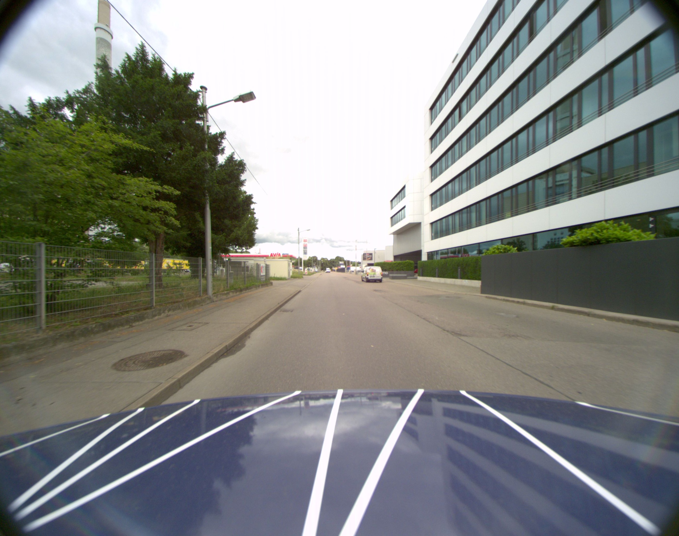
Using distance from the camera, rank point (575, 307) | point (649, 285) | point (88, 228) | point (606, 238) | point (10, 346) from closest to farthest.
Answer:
point (10, 346)
point (88, 228)
point (649, 285)
point (606, 238)
point (575, 307)

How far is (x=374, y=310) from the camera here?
9117mm

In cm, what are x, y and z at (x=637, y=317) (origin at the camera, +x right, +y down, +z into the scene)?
(735, 117, 590)

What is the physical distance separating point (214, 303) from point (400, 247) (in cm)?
4209

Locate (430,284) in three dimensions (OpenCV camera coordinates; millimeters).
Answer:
(7667, 1209, 20465)

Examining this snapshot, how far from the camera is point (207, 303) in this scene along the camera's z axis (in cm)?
909

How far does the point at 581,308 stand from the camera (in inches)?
285

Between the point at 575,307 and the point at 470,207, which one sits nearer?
the point at 575,307

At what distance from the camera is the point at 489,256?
11496mm

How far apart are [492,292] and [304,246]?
59883mm

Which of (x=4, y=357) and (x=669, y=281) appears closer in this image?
(x=4, y=357)

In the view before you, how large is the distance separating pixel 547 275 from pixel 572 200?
7.75m

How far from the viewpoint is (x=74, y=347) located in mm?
4418

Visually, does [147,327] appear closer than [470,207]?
Yes

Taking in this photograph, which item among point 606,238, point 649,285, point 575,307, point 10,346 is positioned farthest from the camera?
point 575,307

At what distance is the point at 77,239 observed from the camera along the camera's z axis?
558 centimetres

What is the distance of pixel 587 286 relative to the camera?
23.1 feet

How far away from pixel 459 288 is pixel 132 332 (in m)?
17.5

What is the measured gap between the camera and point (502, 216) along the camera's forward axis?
17695 mm

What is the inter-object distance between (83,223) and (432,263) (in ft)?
80.6

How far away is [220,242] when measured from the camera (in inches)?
682

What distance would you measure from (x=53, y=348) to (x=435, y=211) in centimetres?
3050

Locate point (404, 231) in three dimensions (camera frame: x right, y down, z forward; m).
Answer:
(12.09, -7.56, 45.62)
